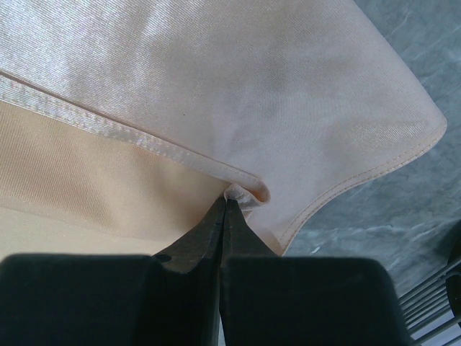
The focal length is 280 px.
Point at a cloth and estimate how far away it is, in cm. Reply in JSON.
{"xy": [285, 100], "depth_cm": 12.8}
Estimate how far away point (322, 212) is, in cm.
17.5
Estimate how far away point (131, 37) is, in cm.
9.9
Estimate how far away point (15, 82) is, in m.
0.099
